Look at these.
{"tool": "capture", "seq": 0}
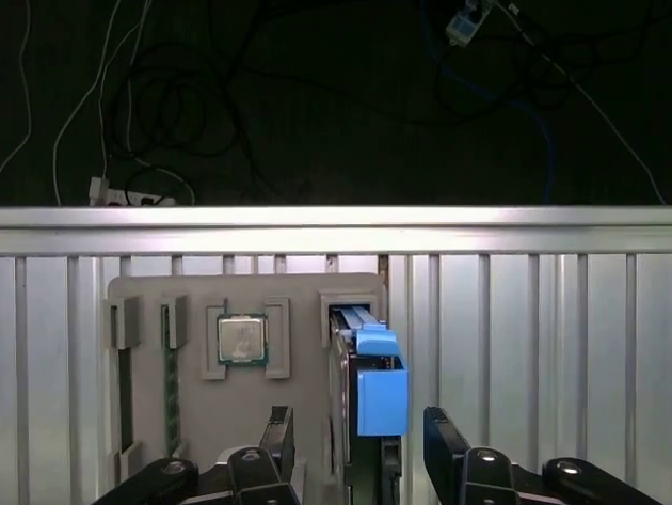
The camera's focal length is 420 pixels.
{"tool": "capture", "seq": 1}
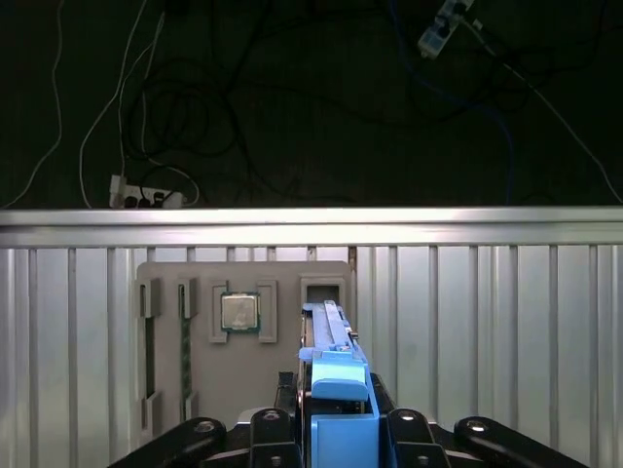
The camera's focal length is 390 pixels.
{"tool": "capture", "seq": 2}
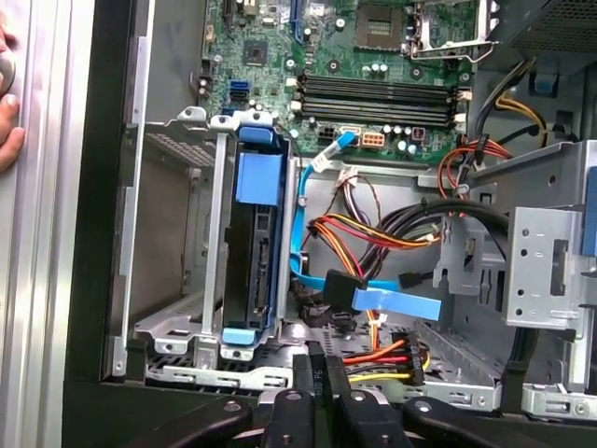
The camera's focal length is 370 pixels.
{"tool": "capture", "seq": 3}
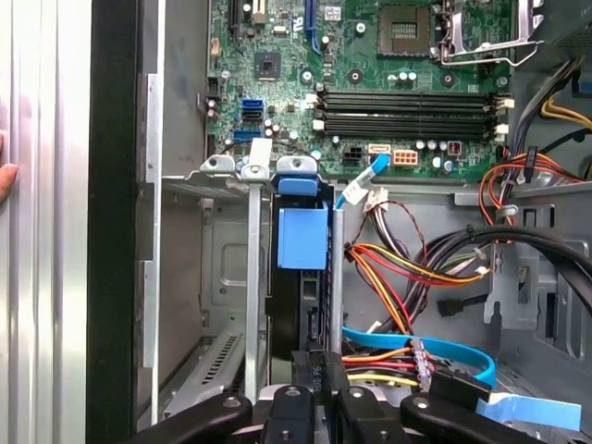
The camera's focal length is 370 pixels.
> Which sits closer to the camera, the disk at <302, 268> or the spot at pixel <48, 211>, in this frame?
disk at <302, 268>
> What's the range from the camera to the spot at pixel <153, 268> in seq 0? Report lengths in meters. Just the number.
0.322
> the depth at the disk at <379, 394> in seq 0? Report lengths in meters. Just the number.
0.168
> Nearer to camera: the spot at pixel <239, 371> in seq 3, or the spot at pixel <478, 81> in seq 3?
spot at pixel <239, 371> in seq 3
